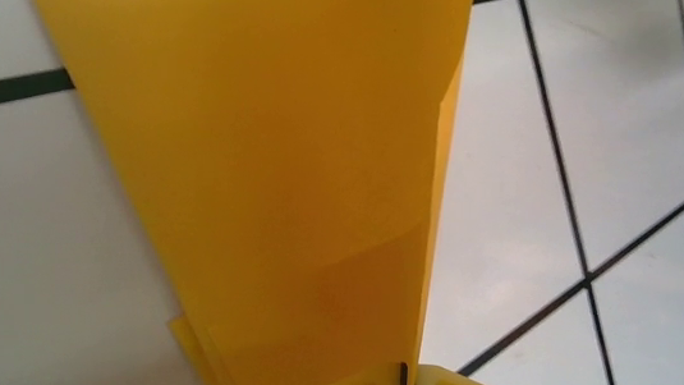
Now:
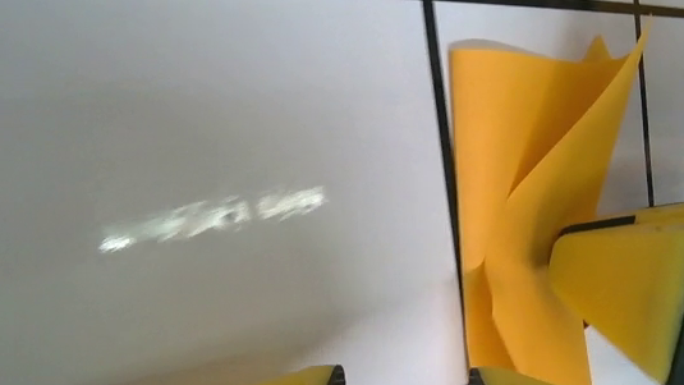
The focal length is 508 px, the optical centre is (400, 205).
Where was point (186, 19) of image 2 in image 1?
out of view
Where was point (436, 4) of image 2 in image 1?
out of view
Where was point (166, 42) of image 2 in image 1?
out of view
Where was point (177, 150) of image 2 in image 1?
out of view
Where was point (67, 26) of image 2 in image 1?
out of view
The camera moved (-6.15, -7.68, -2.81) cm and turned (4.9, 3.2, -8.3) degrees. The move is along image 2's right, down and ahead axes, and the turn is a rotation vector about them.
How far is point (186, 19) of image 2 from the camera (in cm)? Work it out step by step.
Match in image 1: out of view, so can't triangulate
Depth: about 8.6 cm
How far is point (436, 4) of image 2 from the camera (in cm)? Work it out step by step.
Match in image 1: out of view, so can't triangulate
Depth: about 12.1 cm
